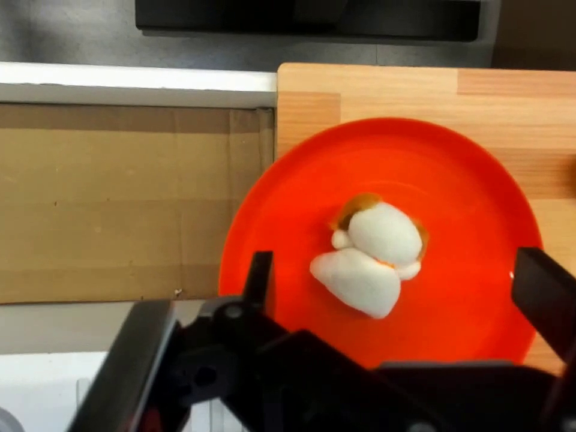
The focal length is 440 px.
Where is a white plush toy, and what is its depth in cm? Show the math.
Position in the image: (378, 237)
Endpoints: (341, 300), (400, 210)
Size in pixels = √((400 - 341)² + (300 - 210)²) = 108 px
Physical size ≈ 6.1 cm
Distance = focal length × physical size / size in pixels = 440 × 6.1 / 108 = 24.9 cm
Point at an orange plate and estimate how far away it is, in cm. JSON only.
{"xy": [400, 158], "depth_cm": 26.7}
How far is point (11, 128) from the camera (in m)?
0.336
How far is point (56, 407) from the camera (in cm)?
25.7
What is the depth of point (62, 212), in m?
0.347
